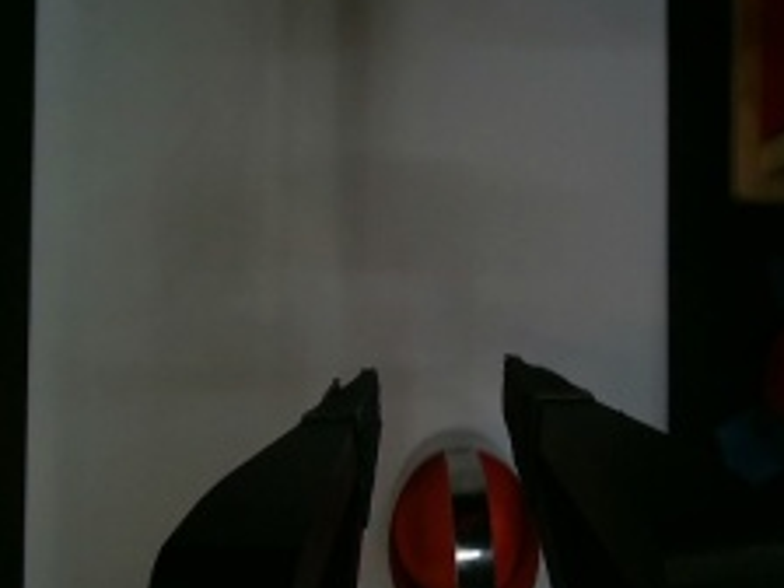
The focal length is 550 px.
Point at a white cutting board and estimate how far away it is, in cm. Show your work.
Pixel: (316, 194)
Edge pixels: (33, 325), (666, 325)
Size in the image = 666 - 33 = 633 px
True size ≈ 27.7 cm
Depth = focal length × true size / size in the image = 550 × 27.7 / 633 = 24.1 cm
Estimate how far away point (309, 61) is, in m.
0.245
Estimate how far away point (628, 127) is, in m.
0.245
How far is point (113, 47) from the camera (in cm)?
24.8
